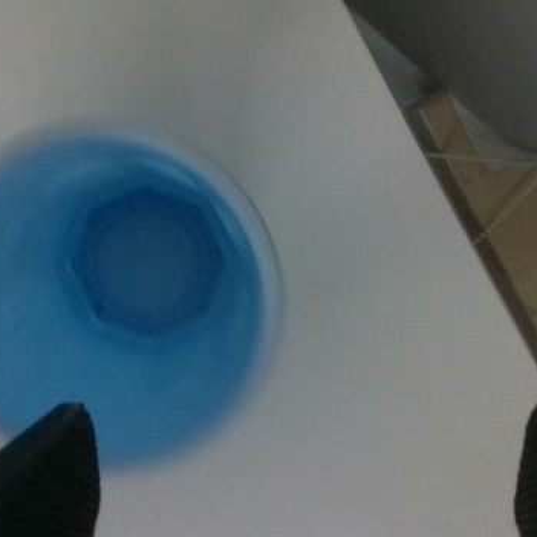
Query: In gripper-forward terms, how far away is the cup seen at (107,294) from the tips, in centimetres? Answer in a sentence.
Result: Looking down the gripper's axis, the fingertips are behind the cup seen at (107,294) by 9.6 cm.
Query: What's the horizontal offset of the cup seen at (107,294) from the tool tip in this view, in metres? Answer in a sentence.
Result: The lateral move that lines the hand up with the cup seen at (107,294) is 0.056 m to the left.
